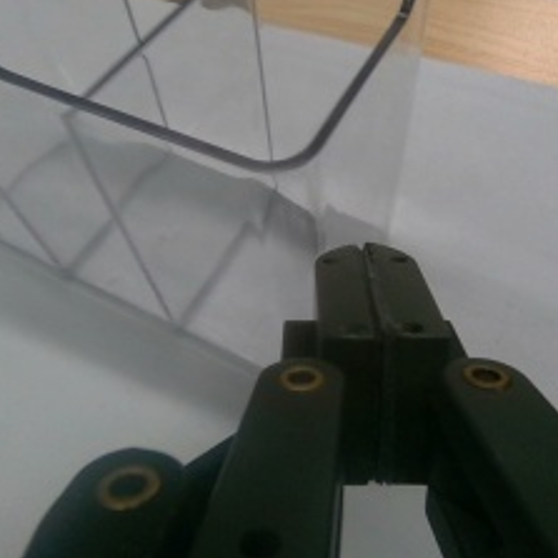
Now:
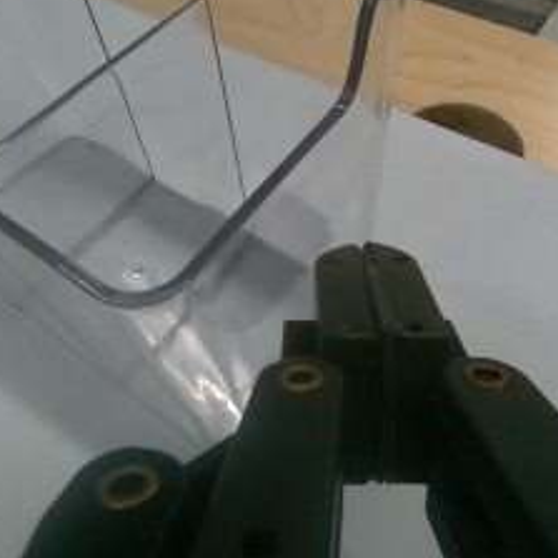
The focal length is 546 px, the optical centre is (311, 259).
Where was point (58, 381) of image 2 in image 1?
out of view
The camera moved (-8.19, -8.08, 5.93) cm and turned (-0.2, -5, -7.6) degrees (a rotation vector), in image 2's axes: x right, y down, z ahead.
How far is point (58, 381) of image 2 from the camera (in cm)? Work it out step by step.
In image 1: out of view, so can't triangulate
Estimated depth: about 14.8 cm
